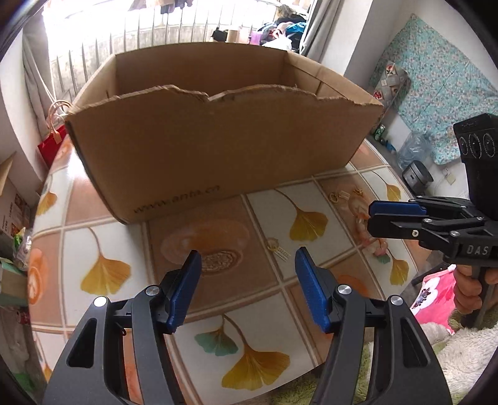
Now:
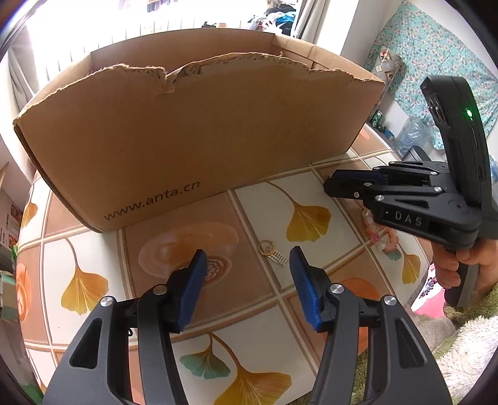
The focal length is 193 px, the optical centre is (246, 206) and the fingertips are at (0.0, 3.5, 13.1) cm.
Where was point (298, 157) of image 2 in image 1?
[302, 170]
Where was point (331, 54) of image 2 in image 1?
[336, 76]
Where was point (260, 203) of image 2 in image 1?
[268, 207]
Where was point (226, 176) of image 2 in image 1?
[241, 183]
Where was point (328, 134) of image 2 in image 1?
[330, 150]
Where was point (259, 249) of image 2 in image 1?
[267, 245]
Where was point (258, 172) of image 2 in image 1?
[268, 181]
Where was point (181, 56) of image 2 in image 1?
[203, 66]
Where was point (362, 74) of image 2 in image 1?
[363, 98]
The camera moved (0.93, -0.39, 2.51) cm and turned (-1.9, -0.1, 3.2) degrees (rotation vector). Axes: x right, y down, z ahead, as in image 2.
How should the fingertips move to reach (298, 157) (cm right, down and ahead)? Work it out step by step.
Same point in image 1: (302, 170)
Lens distortion: small
Corrected for the turn = (302, 170) rotated by (1.9, 0.1, -3.2) degrees = (300, 160)
Disparity in y = 160 - 157 = 3 px, too small to triangulate
Estimated depth ≈ 16.5 cm
Right of the camera ≈ 4.7 cm
Down from the camera ≈ -4.3 cm
Offset = (right, down, depth) - fingertips = (4.7, -4.3, 16.5) - (0.0, 3.5, 13.1) = (4.7, -7.8, 3.4) cm
If I closed now, would that point be between the fingertips? no
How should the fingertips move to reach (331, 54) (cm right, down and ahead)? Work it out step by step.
Same point in image 1: (336, 76)
Lens distortion: too large to triangulate
Estimated depth ≈ 16.5 cm
Right of the camera ≈ 10.4 cm
Down from the camera ≈ -18.7 cm
Offset = (right, down, depth) - fingertips = (10.4, -18.7, 16.5) - (0.0, 3.5, 13.1) = (10.4, -22.2, 3.4) cm
If I closed now, would that point be between the fingertips? no
